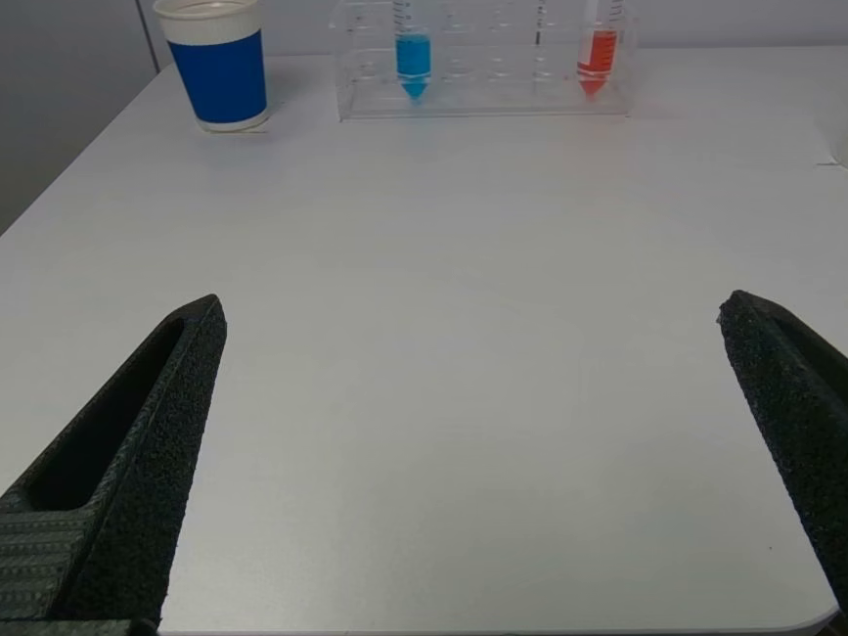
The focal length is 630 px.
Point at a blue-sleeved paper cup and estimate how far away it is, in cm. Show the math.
Position in the image: (208, 16)
Edges: (176, 63), (262, 56)
Apparent span = √((262 − 176)² + (63 − 56)²) = 86 px
Actual span ≈ 6.3 cm
Distance = focal length × actual span ÷ apparent span = 630 × 6.3 ÷ 86 = 46.2 cm
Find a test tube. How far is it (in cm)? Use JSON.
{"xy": [413, 45], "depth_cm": 50.6}
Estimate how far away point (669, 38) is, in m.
0.659
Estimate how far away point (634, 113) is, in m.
0.519
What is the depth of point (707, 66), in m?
0.605
